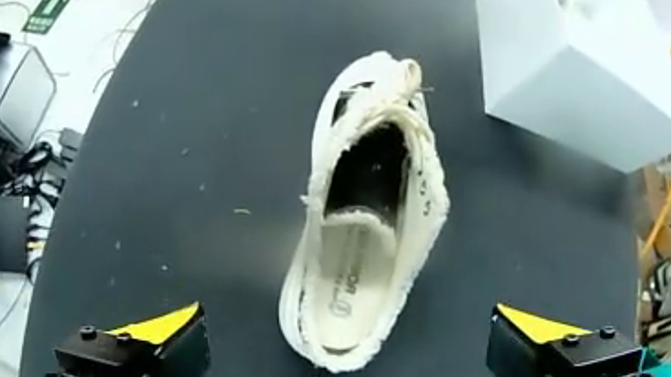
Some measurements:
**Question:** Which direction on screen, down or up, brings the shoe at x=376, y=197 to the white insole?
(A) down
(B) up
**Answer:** A

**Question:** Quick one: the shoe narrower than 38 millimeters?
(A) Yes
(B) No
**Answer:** B

